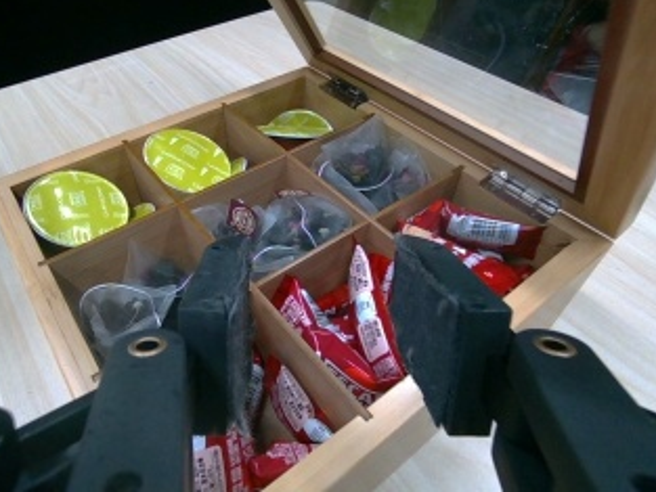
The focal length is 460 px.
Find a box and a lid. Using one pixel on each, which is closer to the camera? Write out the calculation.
Box: pixel (598, 185), depth: about 21.0 cm
Lid: pixel (74, 204), depth: about 24.7 cm
Compare the depths: 21.0 < 24.7
Closer to the camera: box
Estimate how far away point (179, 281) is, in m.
0.237
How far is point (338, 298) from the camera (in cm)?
22.9
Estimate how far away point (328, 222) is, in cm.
22.9
